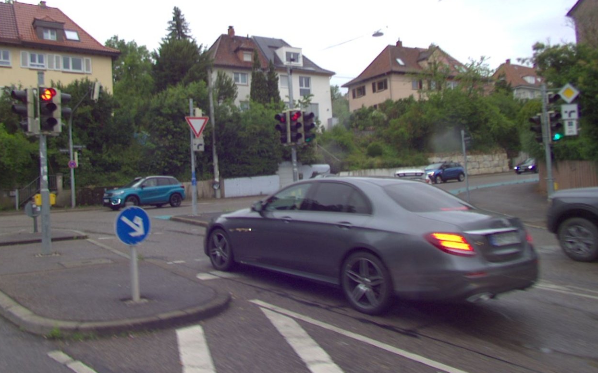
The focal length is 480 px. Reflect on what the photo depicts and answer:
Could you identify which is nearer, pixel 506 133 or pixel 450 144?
pixel 450 144

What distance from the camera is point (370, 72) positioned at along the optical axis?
215ft

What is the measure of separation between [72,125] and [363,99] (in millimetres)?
42366

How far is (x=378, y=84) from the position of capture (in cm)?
6239

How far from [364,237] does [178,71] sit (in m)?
36.8

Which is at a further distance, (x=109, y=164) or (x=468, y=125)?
(x=468, y=125)

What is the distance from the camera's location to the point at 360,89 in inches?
2558

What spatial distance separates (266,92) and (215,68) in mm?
6978

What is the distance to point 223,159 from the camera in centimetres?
3532

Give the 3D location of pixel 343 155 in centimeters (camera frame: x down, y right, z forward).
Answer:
(-291, 412, 4585)

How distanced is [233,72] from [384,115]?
22.1 m

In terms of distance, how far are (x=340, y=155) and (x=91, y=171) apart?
77.3 ft

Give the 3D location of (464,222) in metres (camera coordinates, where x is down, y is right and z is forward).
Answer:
(0.34, 1.63, 5.04)

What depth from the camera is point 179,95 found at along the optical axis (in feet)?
108

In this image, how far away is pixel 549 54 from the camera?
55.8 ft

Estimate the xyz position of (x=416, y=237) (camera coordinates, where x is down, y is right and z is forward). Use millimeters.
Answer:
(481, 1143, 4926)

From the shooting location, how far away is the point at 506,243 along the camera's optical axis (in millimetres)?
5032

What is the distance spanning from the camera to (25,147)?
1010 inches

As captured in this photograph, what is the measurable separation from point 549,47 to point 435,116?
111 ft

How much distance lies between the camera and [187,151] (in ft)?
110

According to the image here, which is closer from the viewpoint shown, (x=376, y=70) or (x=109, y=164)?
(x=109, y=164)

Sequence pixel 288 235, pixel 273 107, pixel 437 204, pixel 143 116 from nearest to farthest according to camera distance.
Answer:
pixel 437 204 < pixel 288 235 < pixel 143 116 < pixel 273 107

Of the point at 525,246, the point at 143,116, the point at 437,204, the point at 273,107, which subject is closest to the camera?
the point at 525,246
